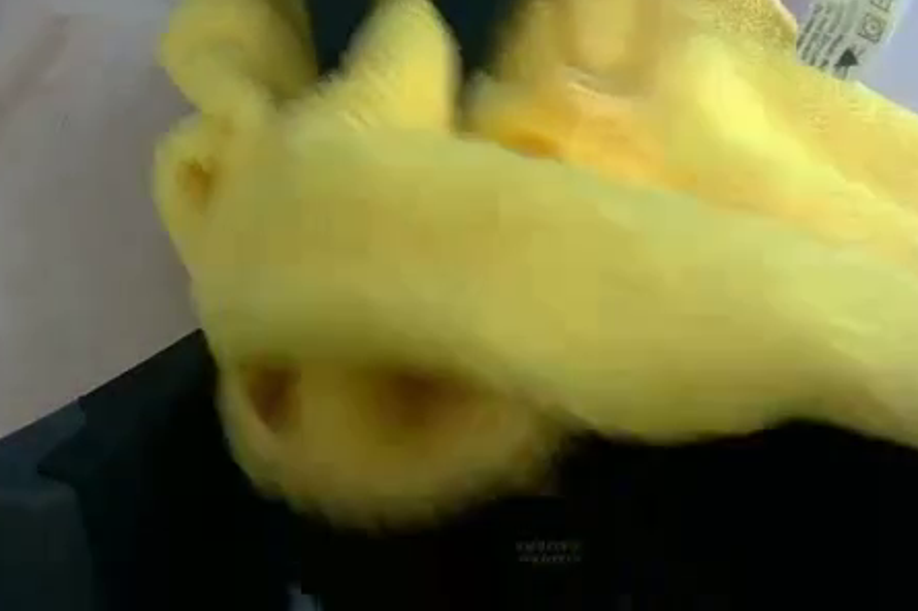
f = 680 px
<question>Find the left/right offset of the microfiber cloth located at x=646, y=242 relative to the tips of the gripper. Reply in plain English.</question>
<answer>The lateral offset of the microfiber cloth from the gripper fingertips is 1.2 centimeters to the right.</answer>
<question>Quick one: depth of the microfiber cloth? Reply in plain English.</question>
<answer>Along the camera's viewing axis, the microfiber cloth is 6.9 centimeters out.</answer>
